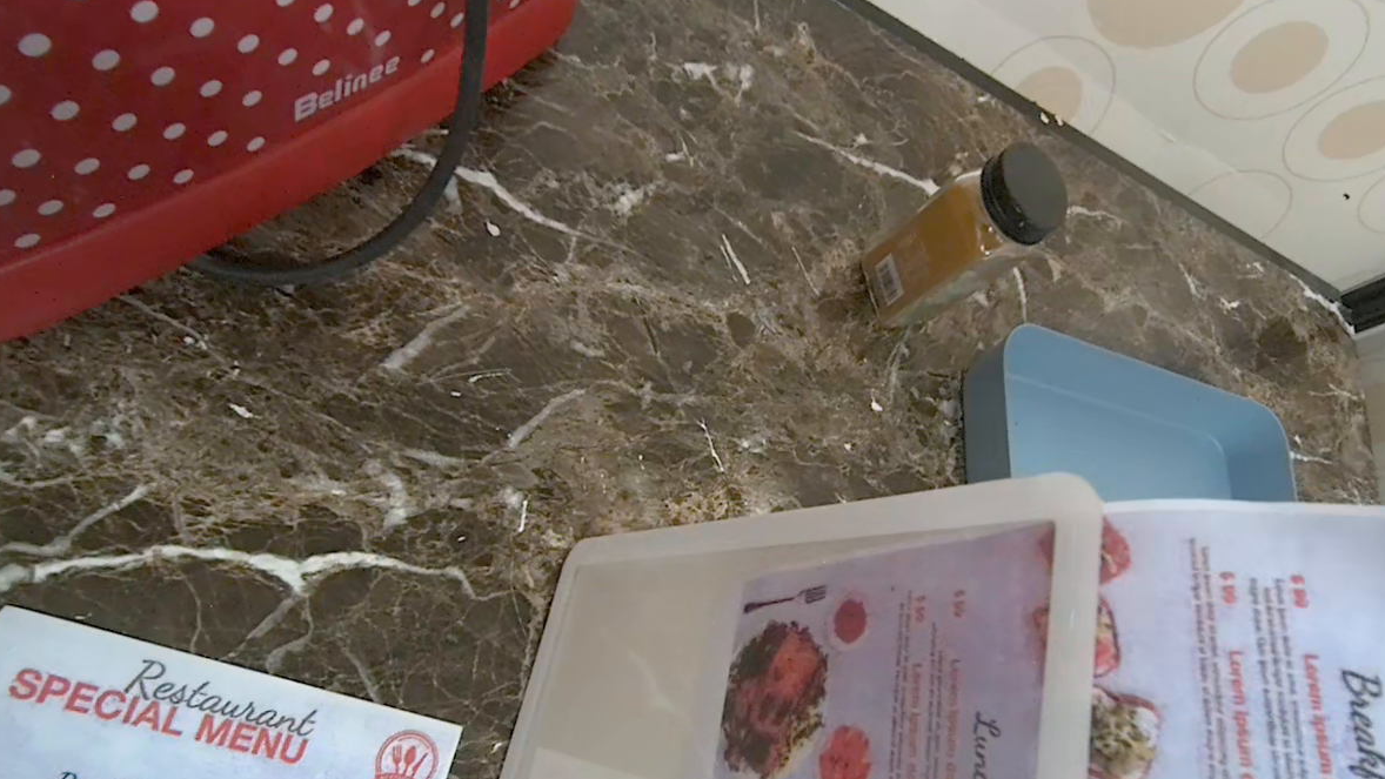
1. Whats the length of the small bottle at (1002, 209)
109 mm
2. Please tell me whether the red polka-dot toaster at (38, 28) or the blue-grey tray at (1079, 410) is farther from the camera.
the blue-grey tray
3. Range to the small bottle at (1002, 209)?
360 mm
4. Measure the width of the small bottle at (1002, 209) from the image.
46 mm
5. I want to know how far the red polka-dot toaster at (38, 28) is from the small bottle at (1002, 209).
326 mm
